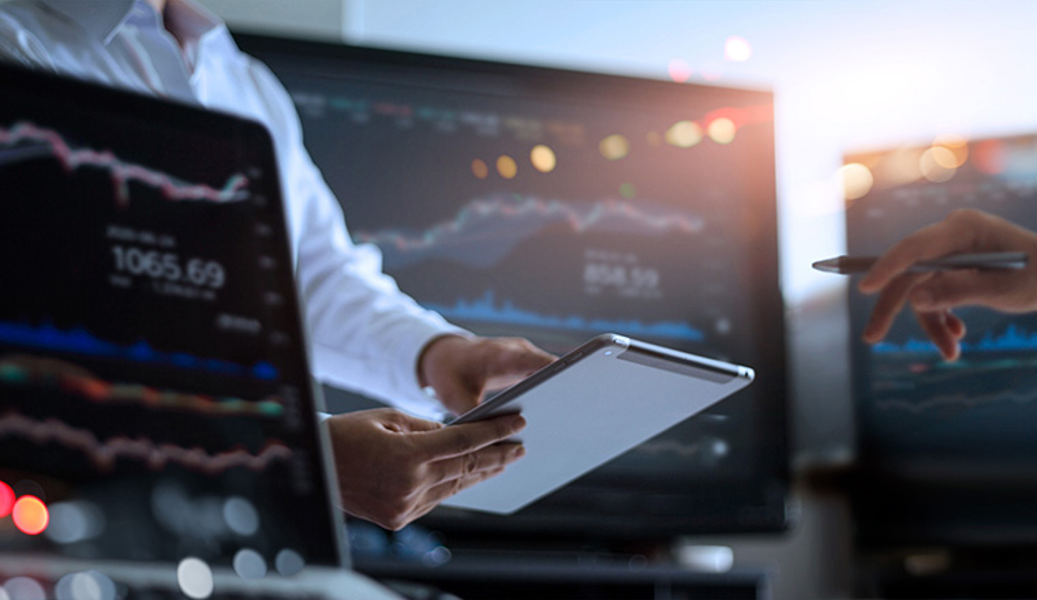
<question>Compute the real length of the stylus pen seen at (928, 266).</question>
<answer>The physical length of the stylus pen seen at (928, 266) comes to roughly 15.0 centimeters.</answer>
